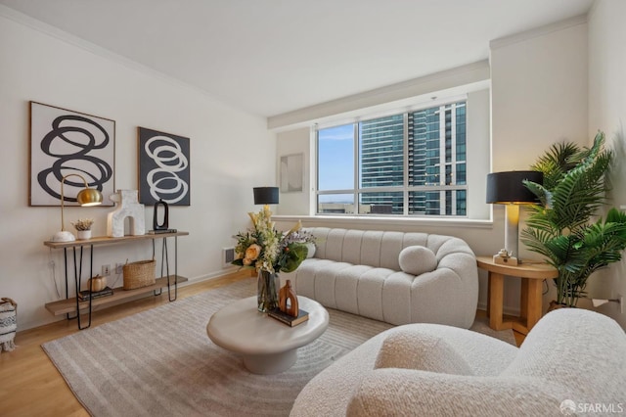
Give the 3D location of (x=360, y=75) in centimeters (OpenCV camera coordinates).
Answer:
(62, -173, 332)

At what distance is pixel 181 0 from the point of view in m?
2.09

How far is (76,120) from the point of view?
257 centimetres

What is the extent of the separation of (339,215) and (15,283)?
151 inches

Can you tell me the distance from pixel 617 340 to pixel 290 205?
4470 millimetres

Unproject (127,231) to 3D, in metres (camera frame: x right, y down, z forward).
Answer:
(-2.14, 0.27, 2.94)

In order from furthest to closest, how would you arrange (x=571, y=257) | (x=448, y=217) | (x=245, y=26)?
(x=448, y=217)
(x=245, y=26)
(x=571, y=257)

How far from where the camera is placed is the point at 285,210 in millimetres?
5023

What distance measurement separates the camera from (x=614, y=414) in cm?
48

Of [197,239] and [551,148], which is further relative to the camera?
[197,239]

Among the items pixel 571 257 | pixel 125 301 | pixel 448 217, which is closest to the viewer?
pixel 571 257

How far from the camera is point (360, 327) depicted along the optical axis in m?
2.35

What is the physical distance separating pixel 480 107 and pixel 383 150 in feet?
4.52

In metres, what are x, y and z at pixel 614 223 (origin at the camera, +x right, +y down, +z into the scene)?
(1.89, 0.09, 1.59)

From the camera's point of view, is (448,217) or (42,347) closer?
(42,347)

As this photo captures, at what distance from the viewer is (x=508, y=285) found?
264cm

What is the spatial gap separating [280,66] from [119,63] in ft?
5.94

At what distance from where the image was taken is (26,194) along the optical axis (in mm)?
2311

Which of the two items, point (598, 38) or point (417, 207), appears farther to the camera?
point (417, 207)

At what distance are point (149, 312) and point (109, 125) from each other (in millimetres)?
2073

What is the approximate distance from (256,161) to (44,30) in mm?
2877

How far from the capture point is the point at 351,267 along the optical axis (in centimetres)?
284

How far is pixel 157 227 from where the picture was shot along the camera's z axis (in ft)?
10.2
